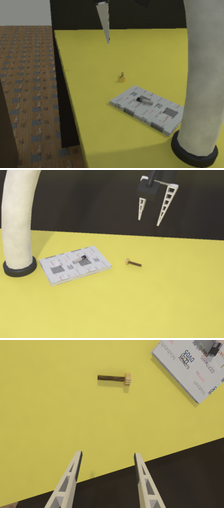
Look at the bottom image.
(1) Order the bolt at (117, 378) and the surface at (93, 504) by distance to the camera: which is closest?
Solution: The bolt at (117, 378).
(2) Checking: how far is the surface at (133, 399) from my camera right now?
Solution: 9.6in.
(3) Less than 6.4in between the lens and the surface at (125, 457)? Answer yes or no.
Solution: No.
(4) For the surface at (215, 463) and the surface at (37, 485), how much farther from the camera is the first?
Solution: 13.3in.
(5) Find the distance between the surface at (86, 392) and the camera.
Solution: 9.1in.
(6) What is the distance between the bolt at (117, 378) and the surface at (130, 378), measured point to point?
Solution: 0.7in.
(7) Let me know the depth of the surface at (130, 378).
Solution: 8.3in.
